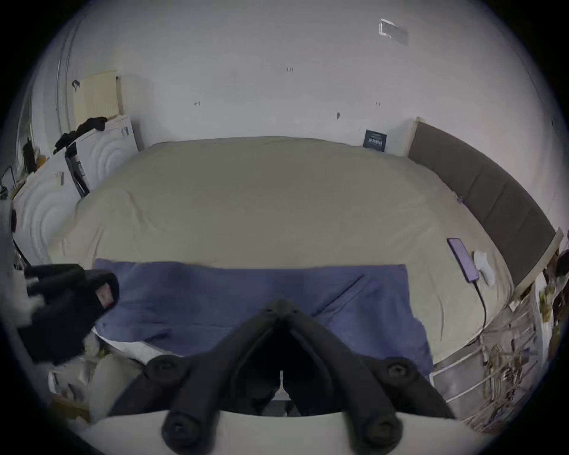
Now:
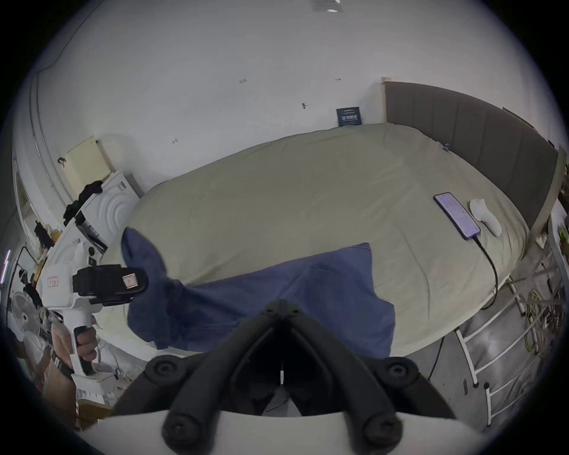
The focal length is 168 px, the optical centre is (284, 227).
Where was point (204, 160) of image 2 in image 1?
[220, 133]
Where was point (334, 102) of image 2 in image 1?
[366, 123]
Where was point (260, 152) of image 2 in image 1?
[285, 144]
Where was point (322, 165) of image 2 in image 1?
[353, 177]
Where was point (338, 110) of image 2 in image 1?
[367, 131]
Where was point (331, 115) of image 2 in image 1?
[359, 133]
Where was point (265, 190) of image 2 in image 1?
[295, 182]
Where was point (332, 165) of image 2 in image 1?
[362, 181]
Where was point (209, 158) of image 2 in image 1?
[226, 133]
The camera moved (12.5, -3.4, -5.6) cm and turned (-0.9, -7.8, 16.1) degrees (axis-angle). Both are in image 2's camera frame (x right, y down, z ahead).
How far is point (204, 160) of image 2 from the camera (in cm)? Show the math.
In image 1: (220, 133)
Lens distortion: too large to triangulate
Depth ≈ 114.2 cm
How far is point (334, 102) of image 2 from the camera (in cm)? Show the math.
In image 1: (366, 123)
Lens distortion: too large to triangulate
Depth ≈ 91.5 cm
